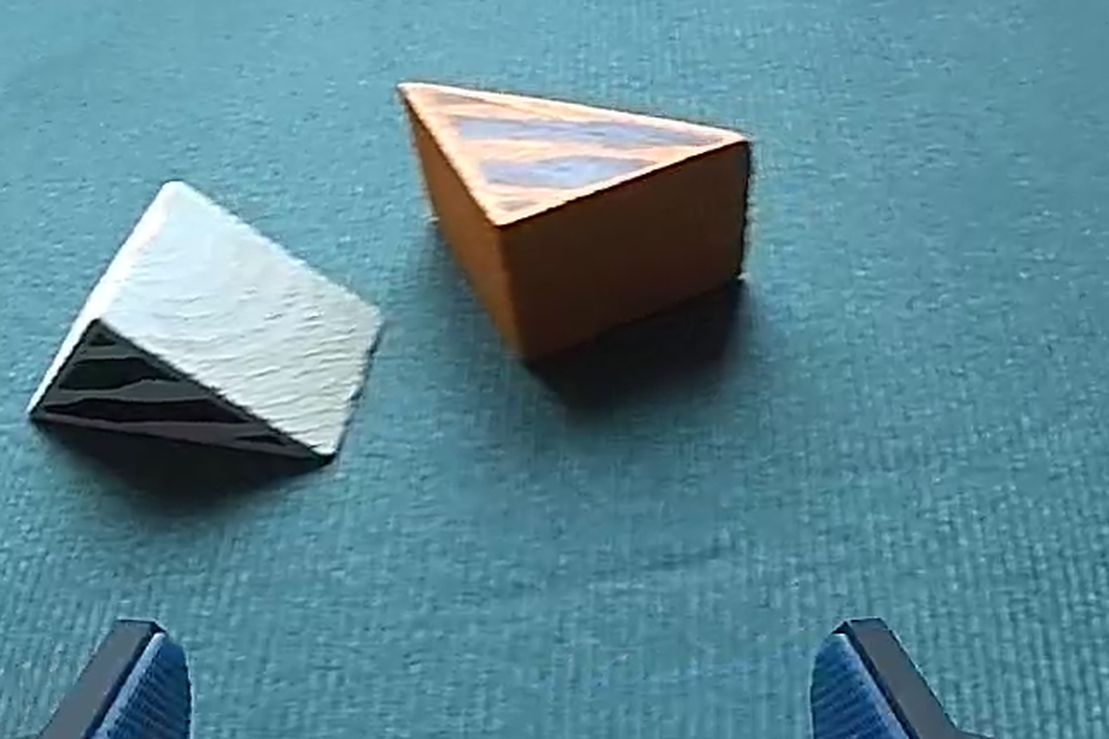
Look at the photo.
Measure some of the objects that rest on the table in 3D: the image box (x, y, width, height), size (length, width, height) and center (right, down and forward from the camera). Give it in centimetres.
orange triangular block: [399, 83, 351, 276]; [5.2, 2.9, 2.9]; [0.1, -1.8, 15.8] cm
white triangular block: [31, 181, 351, 278]; [4.9, 3.0, 2.7]; [-5.5, -0.6, 15.5] cm

